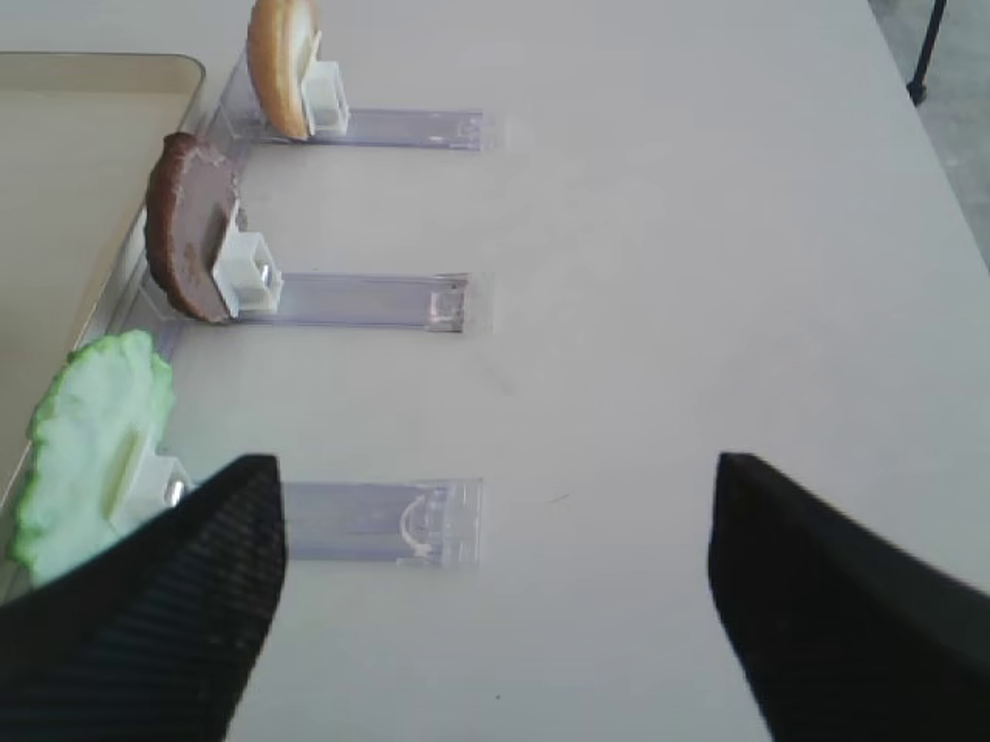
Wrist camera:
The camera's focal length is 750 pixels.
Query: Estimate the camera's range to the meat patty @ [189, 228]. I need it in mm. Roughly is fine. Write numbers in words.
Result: Three hundred forty-seven millimetres
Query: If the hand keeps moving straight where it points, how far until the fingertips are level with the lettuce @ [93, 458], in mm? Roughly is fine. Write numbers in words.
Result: One hundred thirty-four millimetres
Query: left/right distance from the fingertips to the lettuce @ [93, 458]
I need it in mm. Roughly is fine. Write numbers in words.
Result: Left by one hundred forty-four millimetres
